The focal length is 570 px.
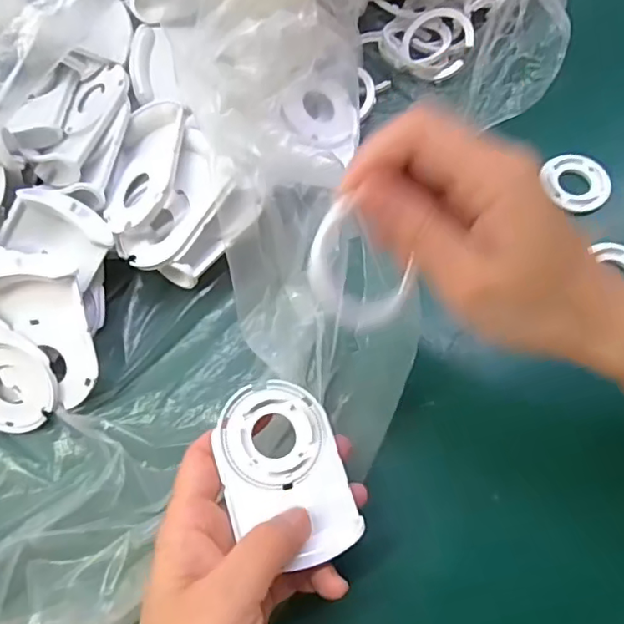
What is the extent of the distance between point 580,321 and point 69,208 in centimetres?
26.9

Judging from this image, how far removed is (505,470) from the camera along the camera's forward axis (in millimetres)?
302

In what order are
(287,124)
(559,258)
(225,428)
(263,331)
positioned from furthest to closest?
(287,124) → (263,331) → (225,428) → (559,258)

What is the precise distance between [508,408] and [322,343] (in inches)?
4.24

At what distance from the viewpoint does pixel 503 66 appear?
0.396 meters

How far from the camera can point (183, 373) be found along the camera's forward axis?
0.333m

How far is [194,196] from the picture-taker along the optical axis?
0.331 metres

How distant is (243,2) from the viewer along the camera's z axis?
32.5cm

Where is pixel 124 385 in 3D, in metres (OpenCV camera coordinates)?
(-0.108, 0.043, 0.325)

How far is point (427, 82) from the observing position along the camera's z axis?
42.1cm

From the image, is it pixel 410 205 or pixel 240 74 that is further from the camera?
pixel 240 74

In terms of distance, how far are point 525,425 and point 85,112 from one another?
327mm

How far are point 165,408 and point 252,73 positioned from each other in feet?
0.618

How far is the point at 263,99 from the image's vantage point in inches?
12.55

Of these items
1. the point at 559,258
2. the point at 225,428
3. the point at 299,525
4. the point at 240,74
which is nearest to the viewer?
the point at 559,258

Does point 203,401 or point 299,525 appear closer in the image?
point 299,525

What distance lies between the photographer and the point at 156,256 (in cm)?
33.6

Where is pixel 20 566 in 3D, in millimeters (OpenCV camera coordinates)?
(-141, 123, 267)

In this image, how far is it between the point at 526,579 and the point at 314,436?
0.427ft

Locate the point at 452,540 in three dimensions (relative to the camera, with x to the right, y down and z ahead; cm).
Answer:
(7.2, 11.8, 28.8)

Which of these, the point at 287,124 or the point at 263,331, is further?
the point at 287,124

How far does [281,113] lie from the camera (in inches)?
14.79

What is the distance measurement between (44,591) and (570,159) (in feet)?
1.318
